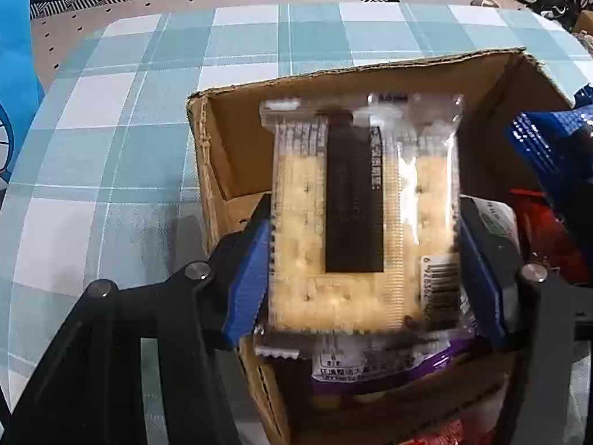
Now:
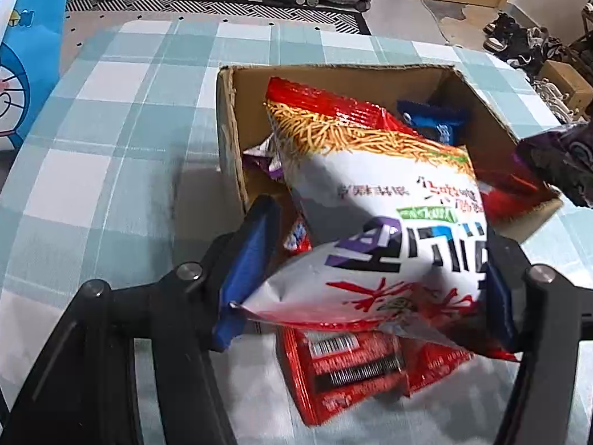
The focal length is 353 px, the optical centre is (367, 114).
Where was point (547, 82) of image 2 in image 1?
[586, 35]
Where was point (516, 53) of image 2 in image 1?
[550, 5]
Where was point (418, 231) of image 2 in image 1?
moved
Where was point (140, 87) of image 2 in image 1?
[125, 104]
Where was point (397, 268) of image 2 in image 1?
moved
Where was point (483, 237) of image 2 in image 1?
moved
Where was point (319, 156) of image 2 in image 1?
moved
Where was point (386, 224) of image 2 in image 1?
moved
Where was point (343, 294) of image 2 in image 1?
moved
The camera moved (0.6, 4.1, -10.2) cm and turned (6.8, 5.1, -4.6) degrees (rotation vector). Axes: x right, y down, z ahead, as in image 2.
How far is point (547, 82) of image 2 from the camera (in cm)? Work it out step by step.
In image 1: (586, 35)
Lens distortion: too large to triangulate
Estimated depth ≈ 177.7 cm
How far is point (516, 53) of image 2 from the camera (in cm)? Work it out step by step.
In image 1: (550, 5)
Lens distortion: too large to triangulate
Estimated depth ≈ 217.1 cm
